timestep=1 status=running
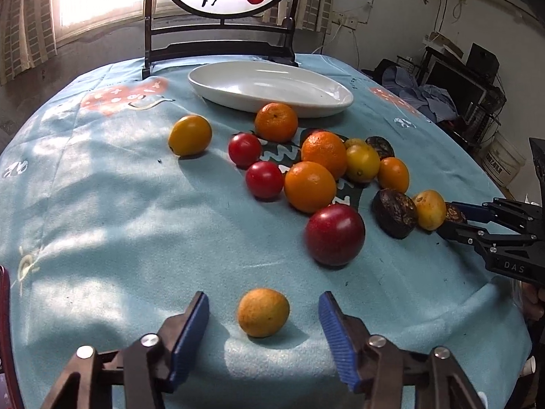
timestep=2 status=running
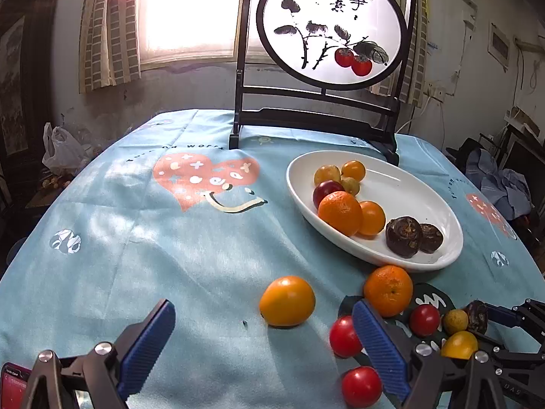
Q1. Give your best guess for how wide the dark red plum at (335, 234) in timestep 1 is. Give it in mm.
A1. approximately 40 millimetres

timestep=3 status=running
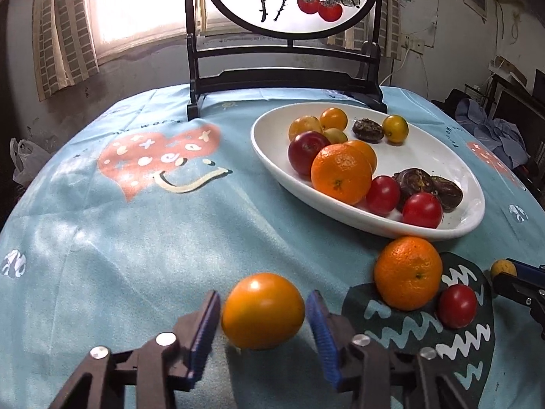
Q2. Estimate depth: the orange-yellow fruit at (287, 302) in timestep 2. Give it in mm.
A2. approximately 159 millimetres

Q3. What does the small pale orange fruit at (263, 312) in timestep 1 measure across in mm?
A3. approximately 26 millimetres

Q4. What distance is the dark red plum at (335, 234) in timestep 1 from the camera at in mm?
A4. approximately 133 millimetres

